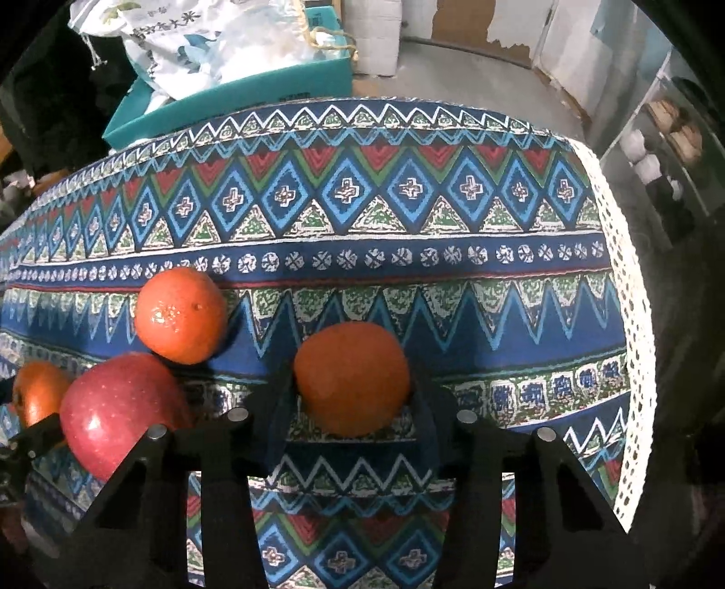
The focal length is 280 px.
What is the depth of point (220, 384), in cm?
12.9
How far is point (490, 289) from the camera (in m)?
0.13
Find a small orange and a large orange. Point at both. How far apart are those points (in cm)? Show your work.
Small orange: at (180, 305), depth ≈ 10.3 cm
Large orange: at (351, 371), depth ≈ 9.1 cm
Difference in the image plane ≈ 7.5 cm
Depth difference = 10.3 − 9.1 = 1.2 cm
Straight-line distance = √(difference in the image plane² + depth difference²) = √(7.5² + 1.2²) = 7.6 cm
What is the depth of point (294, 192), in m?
0.15
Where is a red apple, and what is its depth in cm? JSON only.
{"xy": [139, 383], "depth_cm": 8.0}
